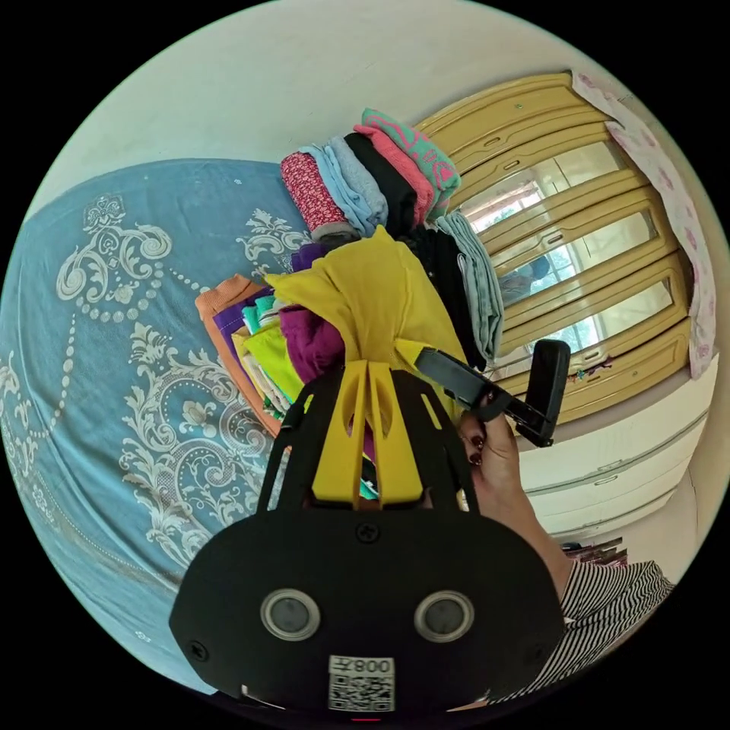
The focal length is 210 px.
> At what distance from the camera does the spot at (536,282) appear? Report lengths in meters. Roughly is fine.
0.93 meters
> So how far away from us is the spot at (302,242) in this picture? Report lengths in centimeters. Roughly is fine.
60 centimeters
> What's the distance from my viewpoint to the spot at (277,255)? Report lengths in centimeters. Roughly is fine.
51 centimeters
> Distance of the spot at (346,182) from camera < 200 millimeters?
no
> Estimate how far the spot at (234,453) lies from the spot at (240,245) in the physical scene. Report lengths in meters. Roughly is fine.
0.49 meters
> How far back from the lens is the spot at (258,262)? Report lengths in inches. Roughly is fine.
18 inches
